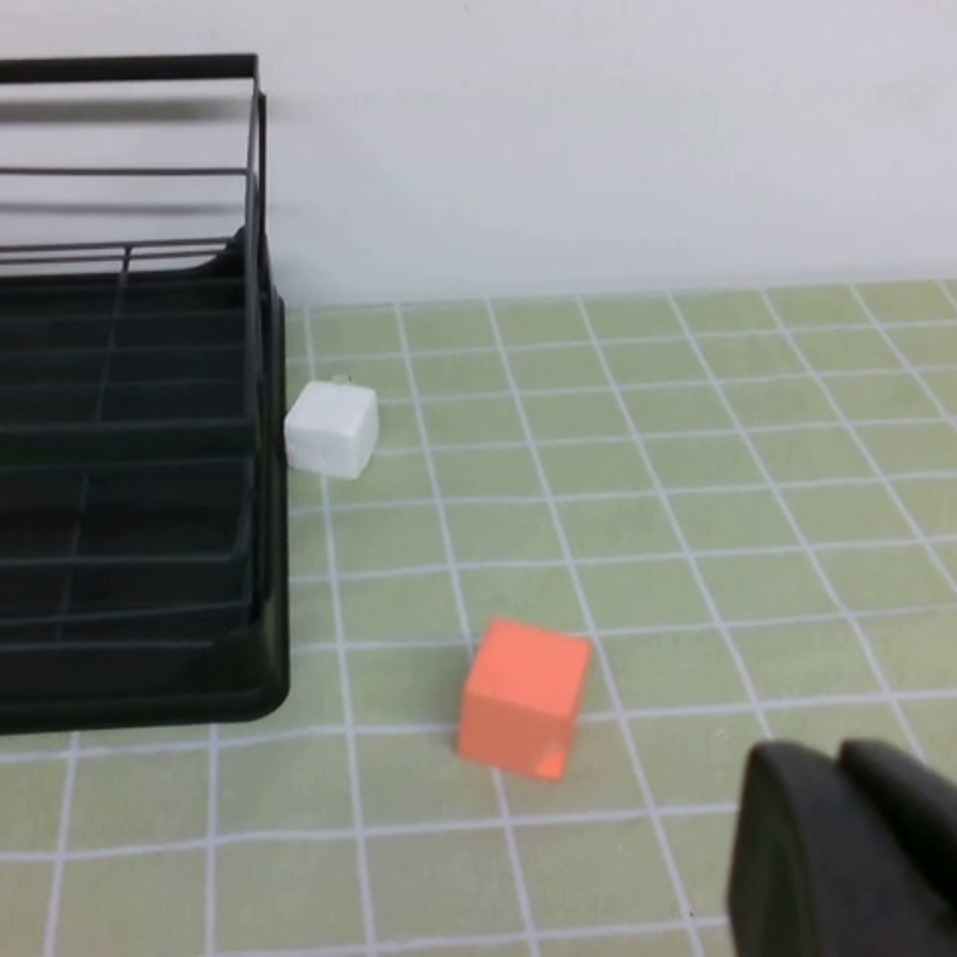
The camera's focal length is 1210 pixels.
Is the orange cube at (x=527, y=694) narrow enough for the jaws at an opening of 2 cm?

No.

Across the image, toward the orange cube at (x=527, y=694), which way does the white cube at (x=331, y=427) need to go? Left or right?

Right.

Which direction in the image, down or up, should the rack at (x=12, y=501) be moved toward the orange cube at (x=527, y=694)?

Down.

